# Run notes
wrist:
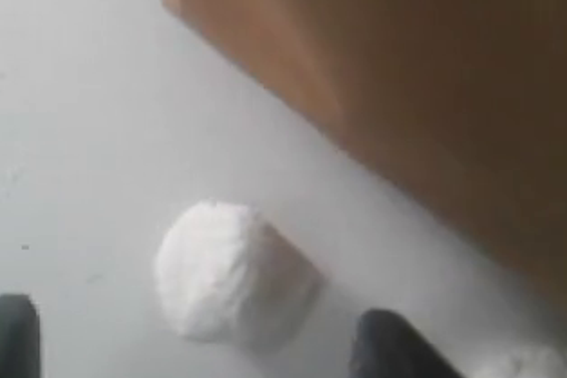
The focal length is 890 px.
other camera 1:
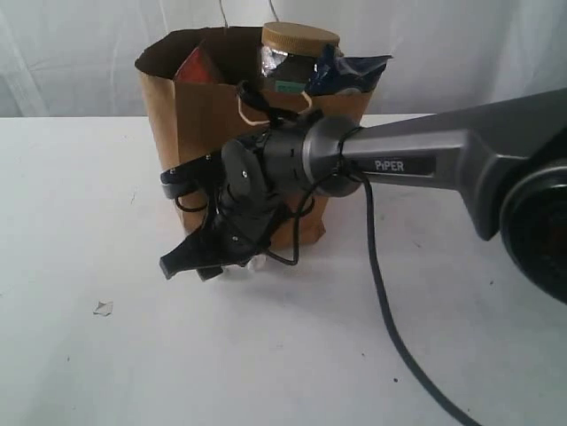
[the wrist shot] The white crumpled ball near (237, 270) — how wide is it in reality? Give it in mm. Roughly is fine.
Side to side, the width of the white crumpled ball near (237, 270) is about 26 mm.
